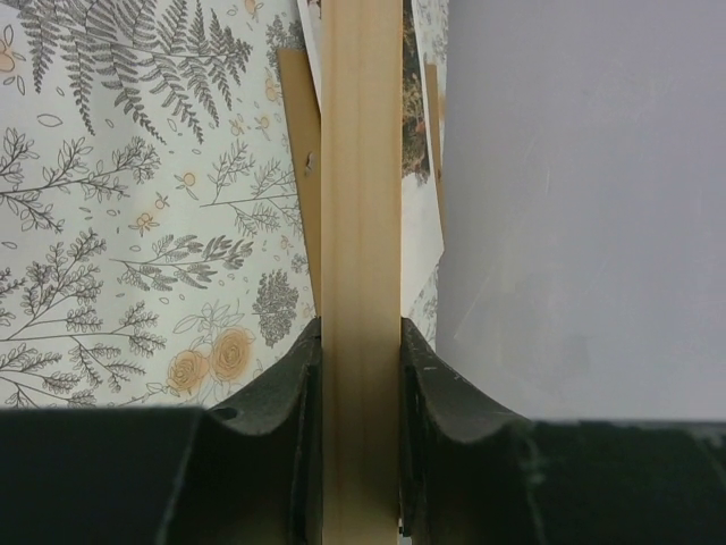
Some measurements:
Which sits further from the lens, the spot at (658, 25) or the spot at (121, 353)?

the spot at (658, 25)

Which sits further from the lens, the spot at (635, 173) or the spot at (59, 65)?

the spot at (635, 173)

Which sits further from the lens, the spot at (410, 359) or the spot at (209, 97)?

the spot at (209, 97)

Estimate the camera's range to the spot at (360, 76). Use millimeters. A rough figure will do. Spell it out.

one hundred twelve millimetres

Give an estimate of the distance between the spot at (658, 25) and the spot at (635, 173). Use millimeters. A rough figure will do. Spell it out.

two hundred twelve millimetres

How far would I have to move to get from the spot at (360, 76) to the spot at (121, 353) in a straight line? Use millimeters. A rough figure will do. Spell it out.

two hundred thirteen millimetres

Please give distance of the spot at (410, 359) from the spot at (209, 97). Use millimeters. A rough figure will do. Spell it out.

two hundred fifty-four millimetres

